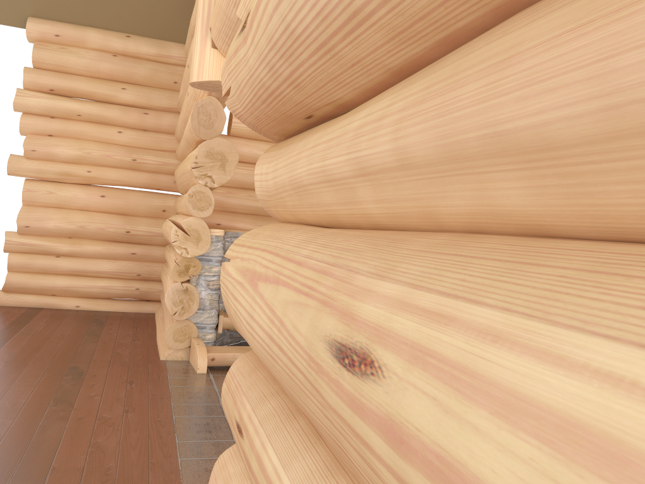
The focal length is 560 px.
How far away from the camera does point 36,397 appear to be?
466 centimetres

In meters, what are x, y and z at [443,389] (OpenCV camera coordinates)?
(0.11, 0.14, 0.53)

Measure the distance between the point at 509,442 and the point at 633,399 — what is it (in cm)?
10

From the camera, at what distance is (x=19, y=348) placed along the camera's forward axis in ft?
20.2

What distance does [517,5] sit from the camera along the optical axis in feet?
2.56

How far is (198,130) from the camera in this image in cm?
557

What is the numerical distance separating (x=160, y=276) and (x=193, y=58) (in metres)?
5.38

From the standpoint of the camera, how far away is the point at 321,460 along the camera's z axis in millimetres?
1112

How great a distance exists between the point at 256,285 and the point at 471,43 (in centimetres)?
83

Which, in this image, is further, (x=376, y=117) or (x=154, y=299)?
(x=154, y=299)

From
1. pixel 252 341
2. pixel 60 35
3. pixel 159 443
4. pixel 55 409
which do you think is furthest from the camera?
pixel 60 35

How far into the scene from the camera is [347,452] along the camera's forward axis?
2.58ft

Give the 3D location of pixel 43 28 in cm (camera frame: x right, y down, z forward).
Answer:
(-417, -319, 835)

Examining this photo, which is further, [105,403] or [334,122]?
[105,403]

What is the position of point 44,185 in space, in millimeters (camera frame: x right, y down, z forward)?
(-4290, -870, 8616)

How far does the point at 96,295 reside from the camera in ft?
29.1

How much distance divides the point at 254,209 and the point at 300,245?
646 cm

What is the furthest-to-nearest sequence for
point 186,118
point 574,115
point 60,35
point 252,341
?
point 60,35
point 186,118
point 252,341
point 574,115

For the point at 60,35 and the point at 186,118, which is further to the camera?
the point at 60,35

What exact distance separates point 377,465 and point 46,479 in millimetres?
3336

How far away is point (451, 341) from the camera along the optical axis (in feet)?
1.82

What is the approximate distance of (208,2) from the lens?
13.1 feet

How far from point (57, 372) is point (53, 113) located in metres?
4.73
